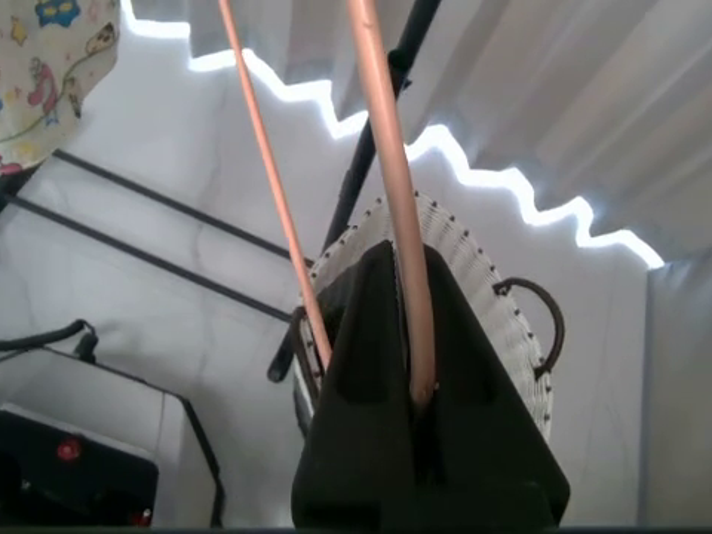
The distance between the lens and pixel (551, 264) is 4.3 ft.
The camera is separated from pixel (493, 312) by 2.5 ft.
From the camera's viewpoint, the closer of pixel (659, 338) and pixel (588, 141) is pixel (588, 141).
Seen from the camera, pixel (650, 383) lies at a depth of 4.1 ft.
